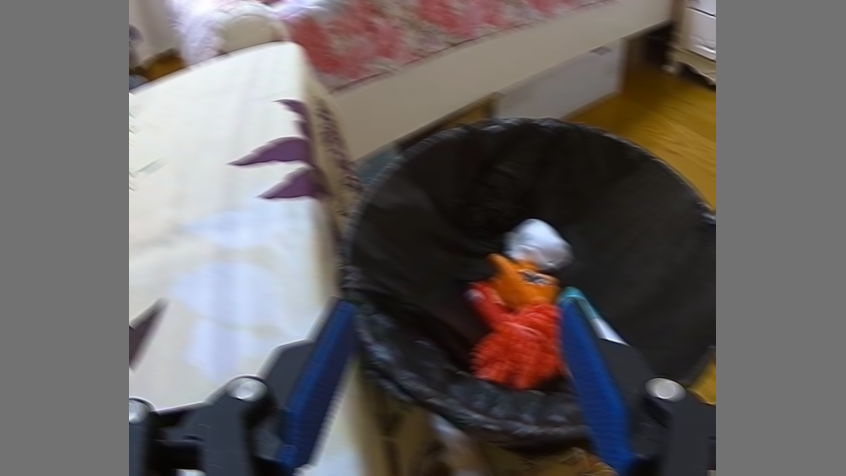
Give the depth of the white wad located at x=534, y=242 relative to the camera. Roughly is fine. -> 370 mm
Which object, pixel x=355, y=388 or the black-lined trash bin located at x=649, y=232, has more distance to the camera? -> the black-lined trash bin located at x=649, y=232
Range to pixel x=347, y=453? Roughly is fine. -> 139 mm
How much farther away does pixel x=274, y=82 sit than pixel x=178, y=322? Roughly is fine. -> 158 mm
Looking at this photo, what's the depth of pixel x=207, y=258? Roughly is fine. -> 199 mm
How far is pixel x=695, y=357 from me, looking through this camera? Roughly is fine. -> 203 mm
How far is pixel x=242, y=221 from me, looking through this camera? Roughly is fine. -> 215 mm
